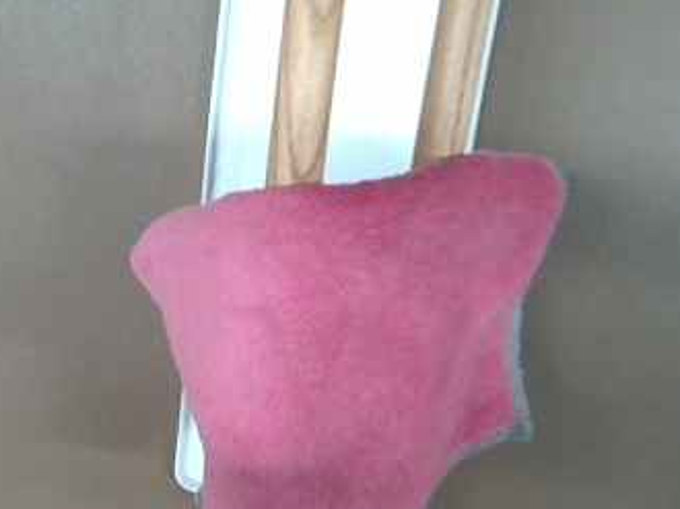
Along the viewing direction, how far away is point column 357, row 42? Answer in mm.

approximately 324 mm

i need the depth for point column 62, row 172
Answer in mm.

approximately 332 mm

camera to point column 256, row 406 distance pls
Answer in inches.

approximately 8.3 in

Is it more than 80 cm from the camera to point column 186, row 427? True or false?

false

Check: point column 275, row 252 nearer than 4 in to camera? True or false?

false

